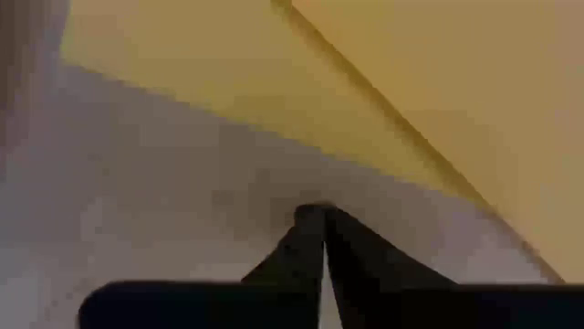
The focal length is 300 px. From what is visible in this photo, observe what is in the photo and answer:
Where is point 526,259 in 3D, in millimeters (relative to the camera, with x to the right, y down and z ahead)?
(99, 39, 125)

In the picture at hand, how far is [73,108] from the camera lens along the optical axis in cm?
9.0

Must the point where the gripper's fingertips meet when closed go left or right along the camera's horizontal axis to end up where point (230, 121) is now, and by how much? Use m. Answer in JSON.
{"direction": "left", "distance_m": 0.031}

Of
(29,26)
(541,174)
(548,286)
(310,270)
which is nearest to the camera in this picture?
(548,286)

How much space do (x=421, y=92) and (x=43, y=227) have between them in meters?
0.135

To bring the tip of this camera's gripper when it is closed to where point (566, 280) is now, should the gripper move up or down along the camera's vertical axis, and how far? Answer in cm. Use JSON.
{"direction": "down", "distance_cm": 3.0}

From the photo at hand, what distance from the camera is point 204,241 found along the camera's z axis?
10.3 centimetres

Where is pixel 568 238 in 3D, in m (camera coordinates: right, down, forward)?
(0.117, 0.030, 0.125)

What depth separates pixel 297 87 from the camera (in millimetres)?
98

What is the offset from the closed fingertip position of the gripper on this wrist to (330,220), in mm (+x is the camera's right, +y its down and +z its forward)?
(1, -3, -19)

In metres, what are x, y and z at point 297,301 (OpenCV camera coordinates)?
(0.000, 0.015, 0.034)

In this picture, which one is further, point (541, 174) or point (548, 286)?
point (541, 174)

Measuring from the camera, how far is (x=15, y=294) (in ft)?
0.320

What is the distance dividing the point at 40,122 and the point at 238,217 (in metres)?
0.067

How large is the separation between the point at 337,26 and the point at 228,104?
0.143ft

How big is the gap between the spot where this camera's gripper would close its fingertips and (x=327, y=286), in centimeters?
2.7

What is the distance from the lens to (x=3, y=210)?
9.3cm

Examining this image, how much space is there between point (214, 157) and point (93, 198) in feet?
0.136

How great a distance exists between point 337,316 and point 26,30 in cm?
14.0

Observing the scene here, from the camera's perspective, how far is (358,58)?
3.88 inches

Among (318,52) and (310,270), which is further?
(318,52)

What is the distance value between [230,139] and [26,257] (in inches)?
3.03

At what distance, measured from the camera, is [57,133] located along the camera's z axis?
0.297 ft

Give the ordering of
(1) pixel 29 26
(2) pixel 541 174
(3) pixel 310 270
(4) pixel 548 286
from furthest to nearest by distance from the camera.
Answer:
(2) pixel 541 174
(1) pixel 29 26
(3) pixel 310 270
(4) pixel 548 286

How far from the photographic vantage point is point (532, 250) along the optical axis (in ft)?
0.408

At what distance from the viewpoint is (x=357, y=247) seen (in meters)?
0.072
